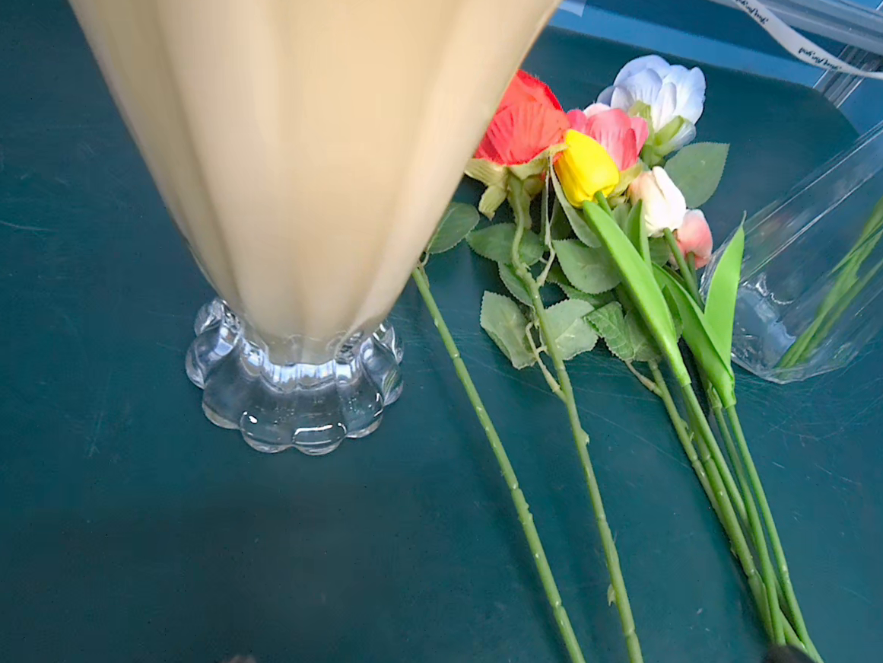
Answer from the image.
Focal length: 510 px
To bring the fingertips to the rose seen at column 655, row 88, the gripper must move 0.107 metres right, 0.085 metres up and 0.360 metres forward.
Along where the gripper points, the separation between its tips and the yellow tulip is 0.258 metres.
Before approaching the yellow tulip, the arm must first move 0.043 metres right and 0.048 metres up.
